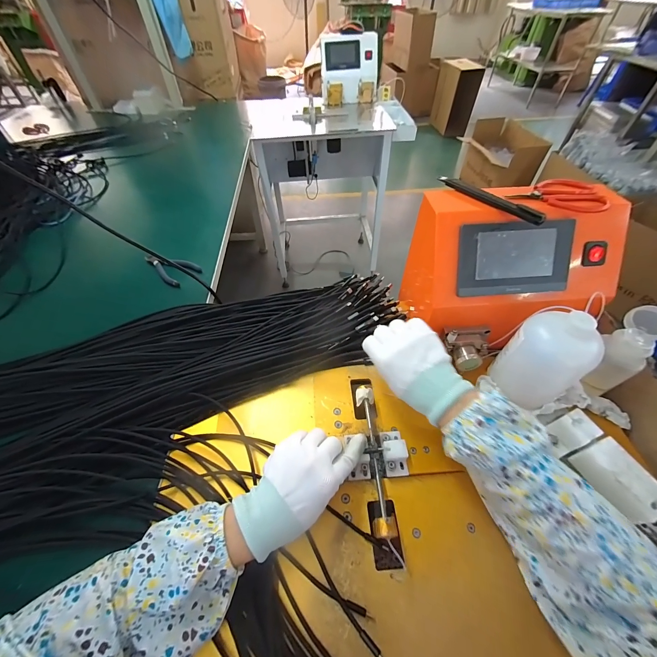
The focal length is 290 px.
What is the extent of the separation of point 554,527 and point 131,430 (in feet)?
1.454

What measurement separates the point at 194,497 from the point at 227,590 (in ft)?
0.328

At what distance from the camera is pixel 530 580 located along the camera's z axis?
0.264 meters

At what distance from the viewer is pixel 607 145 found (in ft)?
4.890

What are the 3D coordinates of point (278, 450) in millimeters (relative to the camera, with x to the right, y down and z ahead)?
(-52, 127, 298)

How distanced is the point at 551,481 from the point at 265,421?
444 mm

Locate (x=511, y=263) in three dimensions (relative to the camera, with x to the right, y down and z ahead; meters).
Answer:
(0.221, -0.078, 0.347)

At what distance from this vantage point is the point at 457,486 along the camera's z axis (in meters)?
0.334

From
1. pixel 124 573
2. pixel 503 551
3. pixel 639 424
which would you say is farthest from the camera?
pixel 639 424

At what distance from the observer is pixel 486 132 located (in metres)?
2.058

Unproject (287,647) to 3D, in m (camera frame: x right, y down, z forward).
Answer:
(-0.036, 0.281, 0.252)

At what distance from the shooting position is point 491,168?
6.320 ft

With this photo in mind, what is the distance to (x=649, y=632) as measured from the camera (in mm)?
187

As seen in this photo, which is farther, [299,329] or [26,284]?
[26,284]

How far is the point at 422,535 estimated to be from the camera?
0.307 m

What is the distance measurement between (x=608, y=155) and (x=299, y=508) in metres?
2.143

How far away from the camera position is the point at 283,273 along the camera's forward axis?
1.548 m

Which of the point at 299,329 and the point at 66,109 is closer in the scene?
the point at 299,329

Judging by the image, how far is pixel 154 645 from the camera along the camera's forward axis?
0.227 metres

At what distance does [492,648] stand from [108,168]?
1315 mm

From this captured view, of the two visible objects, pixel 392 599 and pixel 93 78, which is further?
pixel 93 78

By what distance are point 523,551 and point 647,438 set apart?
0.254 metres

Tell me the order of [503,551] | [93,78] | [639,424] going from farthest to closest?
[93,78] → [639,424] → [503,551]
